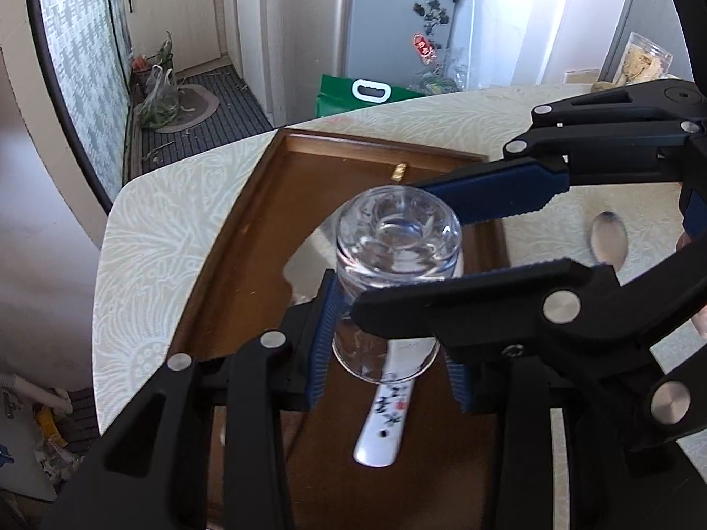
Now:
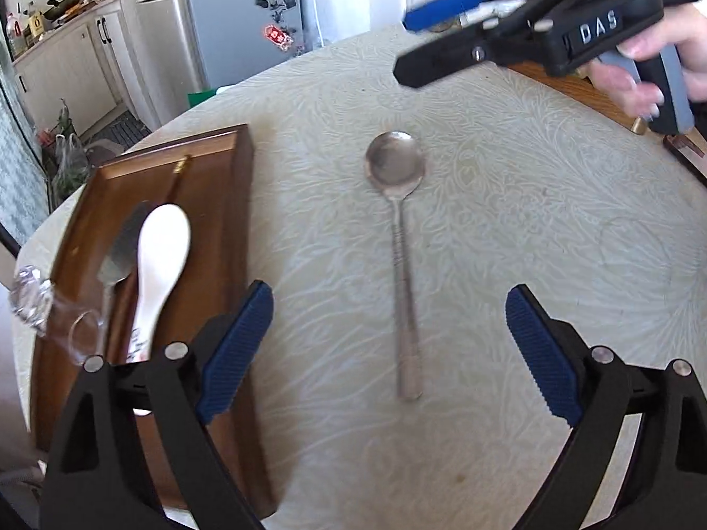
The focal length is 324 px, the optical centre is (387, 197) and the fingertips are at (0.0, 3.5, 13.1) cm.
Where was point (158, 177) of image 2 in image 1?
[363, 174]
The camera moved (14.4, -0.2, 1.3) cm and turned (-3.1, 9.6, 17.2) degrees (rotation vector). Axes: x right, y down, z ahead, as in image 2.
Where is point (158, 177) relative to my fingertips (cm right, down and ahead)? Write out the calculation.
Same point in image 1: (363, 174)
Lens distortion: too large to triangulate
Depth: about 23.2 cm
Right of the camera: about -20.0 cm
Down from the camera: about -1.7 cm
Offset = (right, down, depth) - fingertips = (-20.0, -1.7, 23.2) - (0.0, 3.5, 13.1) = (-20.0, -5.2, 10.1) cm
Between the fingers? no
